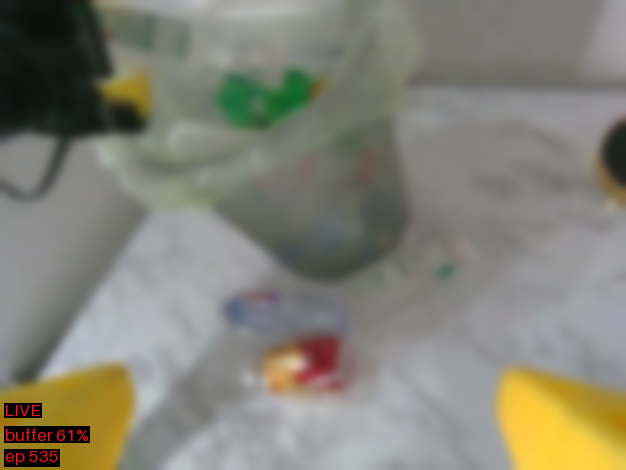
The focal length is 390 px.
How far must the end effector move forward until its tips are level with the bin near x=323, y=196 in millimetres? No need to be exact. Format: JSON {"value_mm": 271}
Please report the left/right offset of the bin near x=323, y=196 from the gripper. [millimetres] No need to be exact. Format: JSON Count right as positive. {"right_mm": 6}
